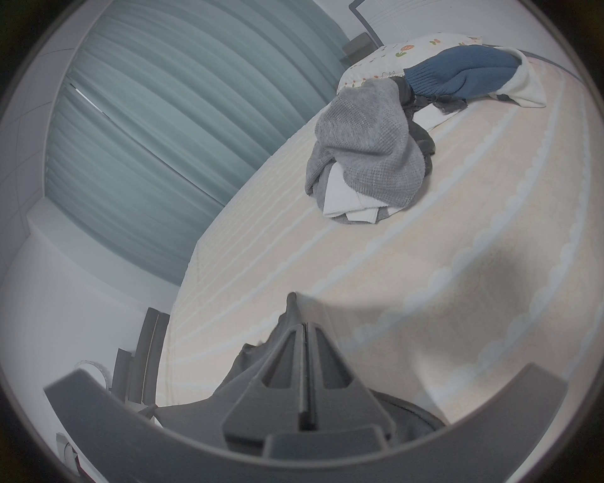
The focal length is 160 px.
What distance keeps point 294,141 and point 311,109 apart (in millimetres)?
579

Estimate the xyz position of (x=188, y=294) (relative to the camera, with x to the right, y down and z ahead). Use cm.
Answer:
(-54.3, 25.2, 66.6)

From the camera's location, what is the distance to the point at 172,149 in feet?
3.281

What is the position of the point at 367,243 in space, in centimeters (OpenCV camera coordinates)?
(7.9, 0.2, 18.9)

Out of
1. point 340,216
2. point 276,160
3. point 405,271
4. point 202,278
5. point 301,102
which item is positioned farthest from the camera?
point 301,102

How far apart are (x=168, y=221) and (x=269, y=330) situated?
5.978 feet

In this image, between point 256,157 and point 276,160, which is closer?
point 276,160

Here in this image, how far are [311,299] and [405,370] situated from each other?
130 millimetres

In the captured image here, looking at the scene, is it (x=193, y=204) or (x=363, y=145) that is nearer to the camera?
(x=363, y=145)

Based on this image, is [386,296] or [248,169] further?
[248,169]

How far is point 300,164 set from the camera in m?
0.483

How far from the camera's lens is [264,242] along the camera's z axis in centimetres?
37.1

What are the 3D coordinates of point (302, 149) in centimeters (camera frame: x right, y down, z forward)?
(0.3, -34.9, 56.3)

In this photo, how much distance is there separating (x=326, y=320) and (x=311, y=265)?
0.082m

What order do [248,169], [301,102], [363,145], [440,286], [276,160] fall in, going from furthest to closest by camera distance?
[248,169] > [301,102] > [276,160] > [363,145] > [440,286]

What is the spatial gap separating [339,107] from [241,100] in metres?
1.201

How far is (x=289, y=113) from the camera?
3.347ft

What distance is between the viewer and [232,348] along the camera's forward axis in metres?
0.256

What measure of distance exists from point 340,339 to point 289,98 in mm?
1409

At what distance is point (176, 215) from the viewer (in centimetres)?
138.1

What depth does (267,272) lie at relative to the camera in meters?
0.302

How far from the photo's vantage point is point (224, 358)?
10.06 inches

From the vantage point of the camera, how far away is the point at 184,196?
1274 mm
